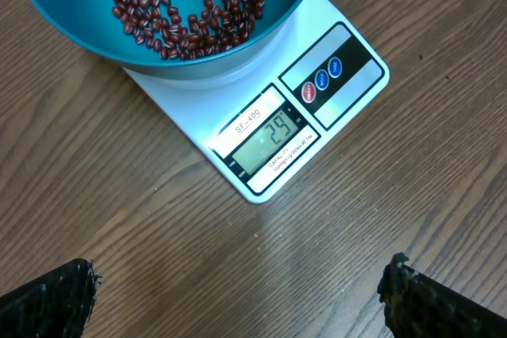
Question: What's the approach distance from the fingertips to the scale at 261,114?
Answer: 15.2 cm in the pointing direction.

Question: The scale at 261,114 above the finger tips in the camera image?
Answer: Yes.

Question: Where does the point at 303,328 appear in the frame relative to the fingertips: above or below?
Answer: The point at 303,328 appears below the fingertips in the frame.

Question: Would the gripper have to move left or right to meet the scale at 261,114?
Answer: Right, judging by the image.

